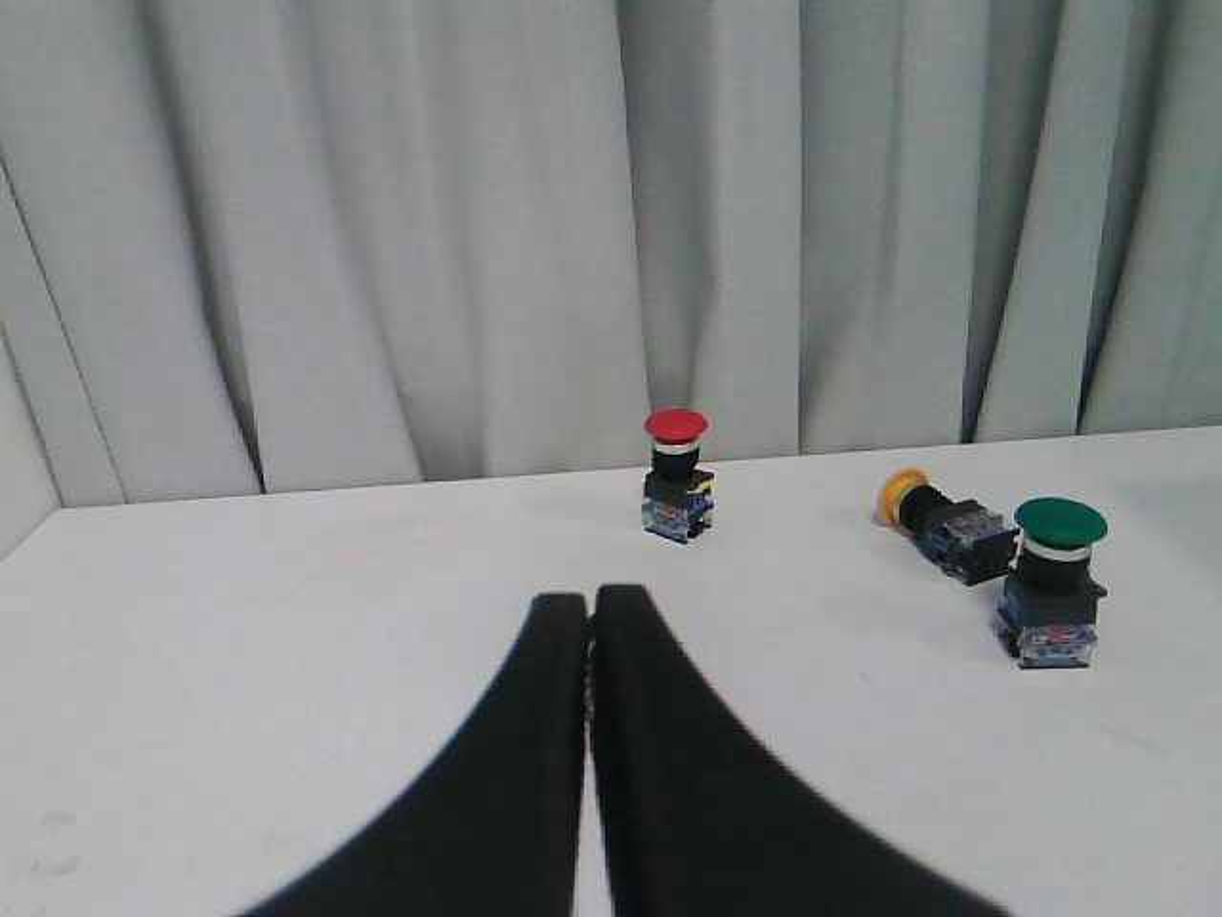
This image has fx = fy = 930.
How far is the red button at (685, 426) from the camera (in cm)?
56.4
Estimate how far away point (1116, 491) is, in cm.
61.0
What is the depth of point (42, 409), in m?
0.645
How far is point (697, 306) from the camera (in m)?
0.641
